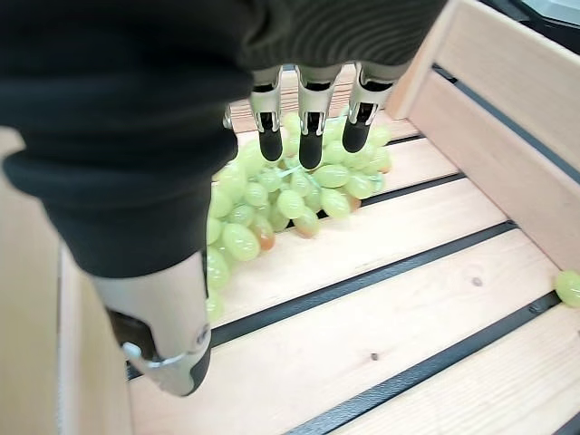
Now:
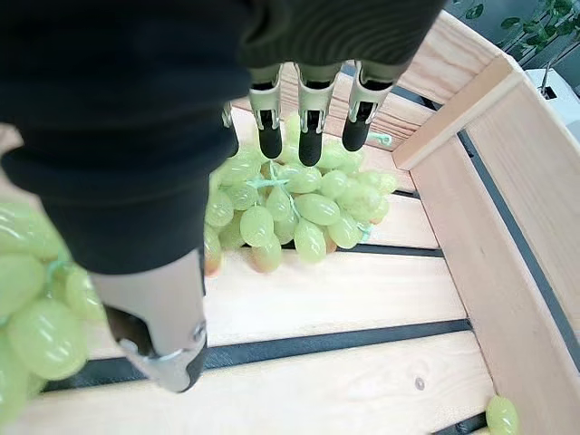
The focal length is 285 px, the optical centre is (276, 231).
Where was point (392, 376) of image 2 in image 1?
[449, 283]
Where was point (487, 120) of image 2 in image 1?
[451, 47]
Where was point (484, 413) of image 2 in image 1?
[554, 291]
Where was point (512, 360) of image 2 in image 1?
[561, 235]
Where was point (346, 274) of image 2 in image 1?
[378, 219]
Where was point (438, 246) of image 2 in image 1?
[458, 169]
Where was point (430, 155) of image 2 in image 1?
[418, 97]
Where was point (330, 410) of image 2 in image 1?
[401, 319]
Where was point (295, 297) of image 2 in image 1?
[342, 249]
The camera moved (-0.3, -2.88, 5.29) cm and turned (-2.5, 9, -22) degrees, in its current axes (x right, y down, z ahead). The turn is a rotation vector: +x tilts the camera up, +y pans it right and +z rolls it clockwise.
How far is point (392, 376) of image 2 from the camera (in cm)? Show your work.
In image 1: (449, 283)
Lens distortion: small
Corrected for the turn = (449, 283) rotated by (2.5, -9, 22) degrees = (366, 315)
Parallax in y = 315 - 376 = -61 px
Pixels from centre = 315 - 231 = 84 px
Depth = (focal length * move down - pixels from centre * move ahead) / parallax = (285 * (-2.88) - 84 * 5.29) / (-61) = (-820.8 - 444.36) / (-61) = -1265.16 / (-61) = 20.7 cm
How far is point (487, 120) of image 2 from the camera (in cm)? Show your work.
In image 1: (451, 47)
Lens distortion: small
Corrected for the turn = (451, 47) rotated by (2.5, -9, 22) degrees = (451, 114)
Parallax in x = 451 - 487 = -36 px
Pixels from centre = 451 - 276 = 175 px
Depth = (focal length * move right - pixels from centre * move ahead) / parallax = (285 * (-0.3) - 175 * 5.29) / (-36) = (-85.5 - 925.75) / (-36) = -1011.25 / (-36) = 28.1 cm
